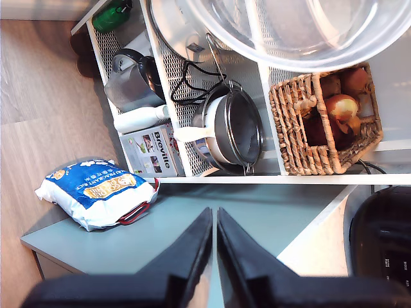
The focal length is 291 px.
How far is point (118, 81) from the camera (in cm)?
101.4
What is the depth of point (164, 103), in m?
0.951
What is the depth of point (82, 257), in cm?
70.8
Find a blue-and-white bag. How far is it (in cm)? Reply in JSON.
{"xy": [96, 192], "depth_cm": 93.6}
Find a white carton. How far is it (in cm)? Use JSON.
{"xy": [152, 153], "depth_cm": 100.1}
